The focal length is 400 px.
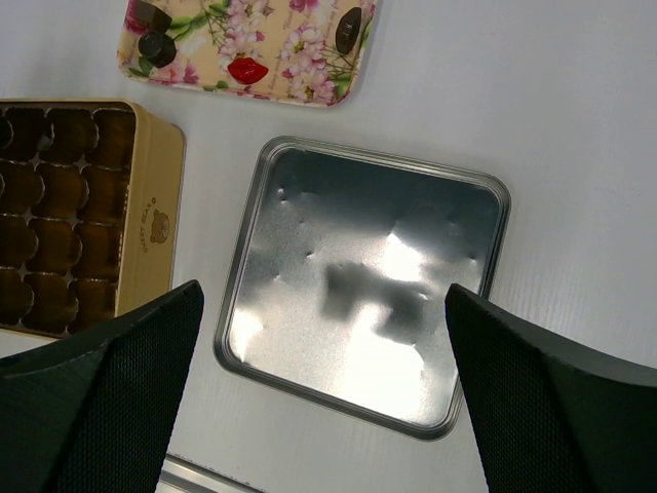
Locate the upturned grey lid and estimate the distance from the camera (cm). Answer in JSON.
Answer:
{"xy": [364, 282], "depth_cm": 29.5}

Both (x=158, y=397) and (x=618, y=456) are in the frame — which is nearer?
(x=618, y=456)

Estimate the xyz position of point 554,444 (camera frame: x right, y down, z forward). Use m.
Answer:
(0.045, 0.040, 0.079)

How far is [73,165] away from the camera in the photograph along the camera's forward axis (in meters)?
0.30

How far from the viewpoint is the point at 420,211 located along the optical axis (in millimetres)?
288

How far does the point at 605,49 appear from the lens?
0.27 metres

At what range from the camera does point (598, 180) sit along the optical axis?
0.26 m

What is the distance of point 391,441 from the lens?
0.28m

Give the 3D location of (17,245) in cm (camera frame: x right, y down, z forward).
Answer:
(-24.7, 0.0, 31.4)

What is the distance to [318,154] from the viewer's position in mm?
308

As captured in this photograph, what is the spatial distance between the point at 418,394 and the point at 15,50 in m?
0.48

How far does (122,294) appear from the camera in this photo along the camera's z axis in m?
0.28

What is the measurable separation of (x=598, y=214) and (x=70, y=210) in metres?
0.38

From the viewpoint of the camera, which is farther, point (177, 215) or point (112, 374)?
point (177, 215)

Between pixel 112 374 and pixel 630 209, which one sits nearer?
pixel 112 374

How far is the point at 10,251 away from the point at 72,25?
21.8 centimetres

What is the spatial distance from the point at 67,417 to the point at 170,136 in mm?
281

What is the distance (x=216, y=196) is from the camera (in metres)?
0.33
